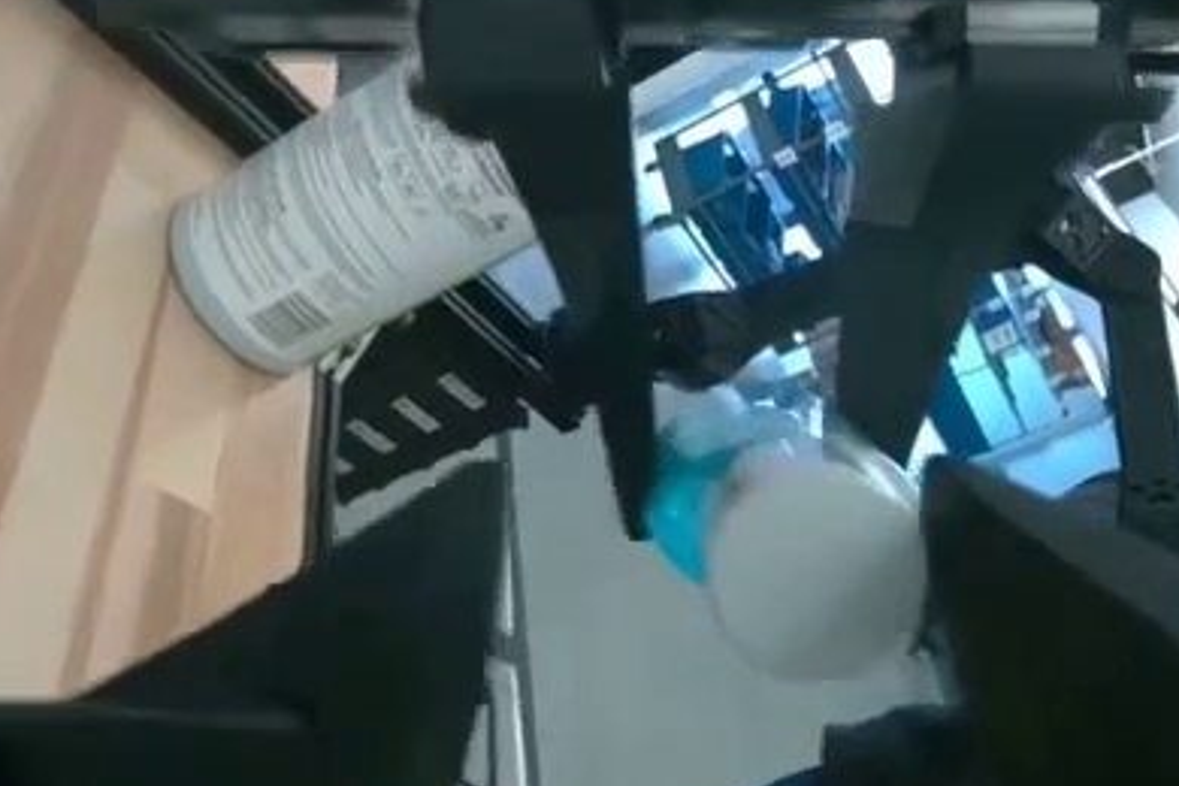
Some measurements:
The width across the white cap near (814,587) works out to 0.9 in.
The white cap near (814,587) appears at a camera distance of 4.0 in.
